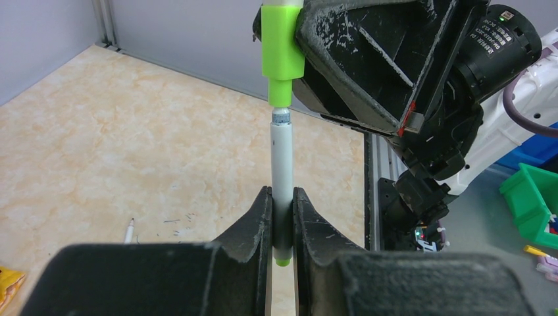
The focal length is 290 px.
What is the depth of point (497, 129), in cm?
36.1
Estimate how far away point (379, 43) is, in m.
0.13
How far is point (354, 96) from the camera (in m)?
0.12
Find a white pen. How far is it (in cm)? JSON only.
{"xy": [130, 226], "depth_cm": 42.7}
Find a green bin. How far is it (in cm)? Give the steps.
Location: (530, 189)
Opposite edges: (528, 165), (528, 239)
Span in the image = 239 − 165 = 74 px
Actual span ≈ 17.1 cm
Depth = focal length × actual span ÷ span in the image = 290 × 17.1 ÷ 74 = 67.0 cm
